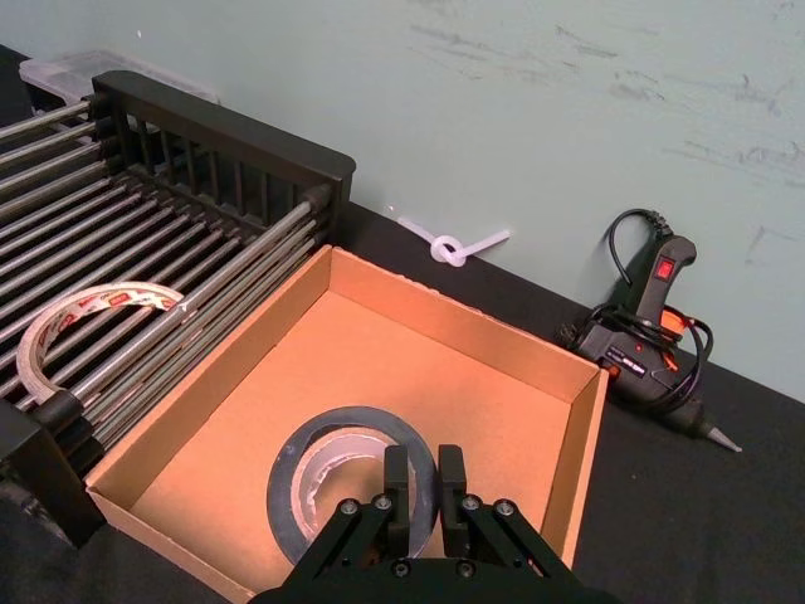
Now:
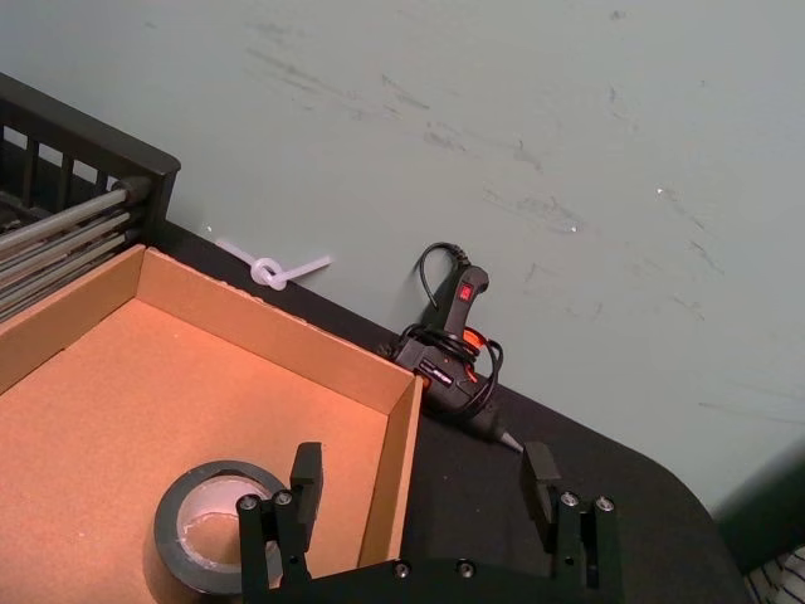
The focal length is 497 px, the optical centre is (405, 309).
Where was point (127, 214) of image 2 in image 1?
[314, 221]
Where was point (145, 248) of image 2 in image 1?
[331, 248]
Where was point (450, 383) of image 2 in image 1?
[644, 373]
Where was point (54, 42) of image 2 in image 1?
[252, 55]
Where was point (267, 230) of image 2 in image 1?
[445, 207]
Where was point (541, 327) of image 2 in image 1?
[770, 302]
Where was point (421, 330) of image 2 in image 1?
[610, 313]
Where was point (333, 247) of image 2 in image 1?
[512, 220]
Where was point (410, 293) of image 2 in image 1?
[599, 264]
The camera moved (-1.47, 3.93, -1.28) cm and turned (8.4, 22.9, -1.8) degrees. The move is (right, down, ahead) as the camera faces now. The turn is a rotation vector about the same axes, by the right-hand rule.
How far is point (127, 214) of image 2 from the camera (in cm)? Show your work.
In image 1: (314, 221)
Lens distortion: small
Without the rotation = (314, 221) rotated by (-8.4, -22.9, 1.8) degrees = (85, 280)
Shift in y = 280 − 214 = 66 px
Pixels from centre = 280 − 309 = -29 px
Depth = (focal length × move down − pixels from centre × move ahead) ÷ shift = (497 × 3.93 − (-29) × (-1.28)) ÷ 66 = (1953.21 − 37.12) ÷ 66 = 1916.09 ÷ 66 = 29.0 cm
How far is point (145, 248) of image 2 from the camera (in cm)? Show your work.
In image 1: (331, 248)
Lens distortion: small
Without the rotation = (331, 248) rotated by (-8.4, -22.9, 1.8) degrees = (105, 312)
Shift in y = 312 − 248 = 64 px
Pixels from centre = 312 − 309 = 3 px
Depth = (focal length × move down − pixels from centre × move ahead) ÷ shift = (497 × 3.93 − 3 × (-1.28)) ÷ 64 = (1953.21 − (-3.84)) ÷ 64 = 1957.05 ÷ 64 = 30.6 cm
